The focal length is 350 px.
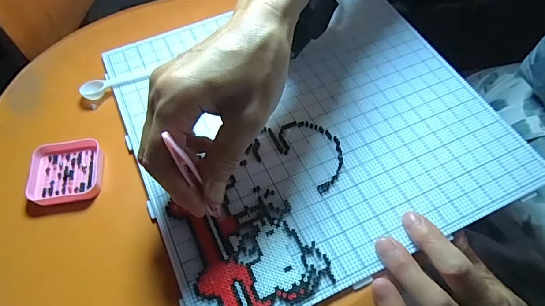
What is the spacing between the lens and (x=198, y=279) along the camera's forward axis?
218 millimetres

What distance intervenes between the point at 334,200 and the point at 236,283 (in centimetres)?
9.1

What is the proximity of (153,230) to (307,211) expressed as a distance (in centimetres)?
11.0

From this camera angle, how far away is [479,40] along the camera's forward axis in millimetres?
980

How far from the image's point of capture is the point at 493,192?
0.828 ft

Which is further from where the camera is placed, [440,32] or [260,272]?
[440,32]

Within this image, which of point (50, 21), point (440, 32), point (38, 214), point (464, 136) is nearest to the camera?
point (38, 214)

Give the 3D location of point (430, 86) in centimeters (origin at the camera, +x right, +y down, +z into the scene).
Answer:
(13.7, -5.7, 30.7)

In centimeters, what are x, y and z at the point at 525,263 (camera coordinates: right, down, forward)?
(25.5, 11.3, 34.6)

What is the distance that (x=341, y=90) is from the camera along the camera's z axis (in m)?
0.305

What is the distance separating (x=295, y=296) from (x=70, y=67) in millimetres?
286

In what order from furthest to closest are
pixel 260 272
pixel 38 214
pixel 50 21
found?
pixel 50 21, pixel 38 214, pixel 260 272

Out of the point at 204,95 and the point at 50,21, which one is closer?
the point at 204,95

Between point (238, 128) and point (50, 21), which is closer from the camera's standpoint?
point (238, 128)

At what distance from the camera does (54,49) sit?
33.2 centimetres

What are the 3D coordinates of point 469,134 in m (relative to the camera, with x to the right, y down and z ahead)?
(0.156, -0.014, 0.278)

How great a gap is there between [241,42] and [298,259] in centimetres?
14.0

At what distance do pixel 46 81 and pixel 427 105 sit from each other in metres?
0.336

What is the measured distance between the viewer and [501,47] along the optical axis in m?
0.978

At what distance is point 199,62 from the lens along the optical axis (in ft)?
0.631

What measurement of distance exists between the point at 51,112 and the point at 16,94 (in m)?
0.038

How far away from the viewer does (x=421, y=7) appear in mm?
951

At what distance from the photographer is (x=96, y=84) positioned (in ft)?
1.000
